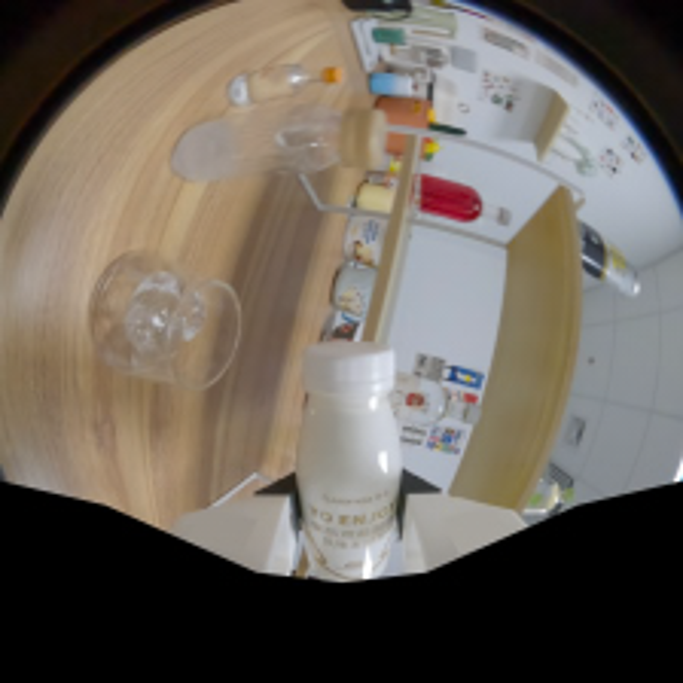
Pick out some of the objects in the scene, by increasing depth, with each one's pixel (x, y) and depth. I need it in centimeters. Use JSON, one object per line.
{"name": "clear glass cup", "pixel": [150, 318], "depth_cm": 10.4}
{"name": "clear glass bottle", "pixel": [303, 138], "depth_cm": 10.5}
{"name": "wooden shelf", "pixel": [376, 324], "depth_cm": 18.6}
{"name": "red bottle", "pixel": [446, 199], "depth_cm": 19.7}
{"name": "wooden shelf", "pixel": [538, 339], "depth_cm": 21.5}
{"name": "yellow jar", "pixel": [370, 196], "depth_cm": 58.7}

